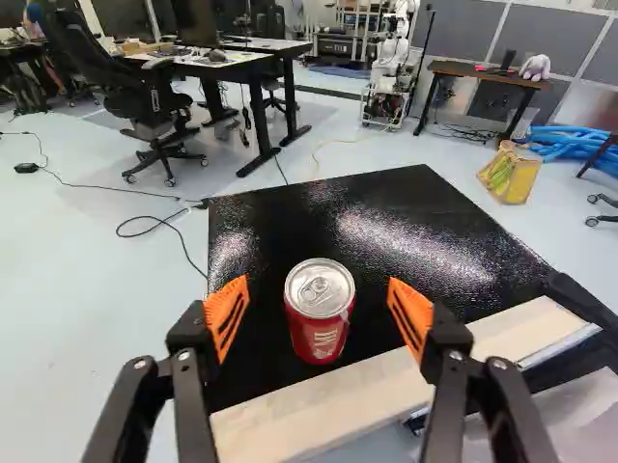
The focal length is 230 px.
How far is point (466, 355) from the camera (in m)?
0.12
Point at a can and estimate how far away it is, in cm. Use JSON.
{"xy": [321, 289], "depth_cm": 17.4}
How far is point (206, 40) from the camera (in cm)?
159.8
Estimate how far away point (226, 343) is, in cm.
11.9
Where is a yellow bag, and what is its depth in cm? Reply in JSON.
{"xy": [509, 176], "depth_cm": 172.8}
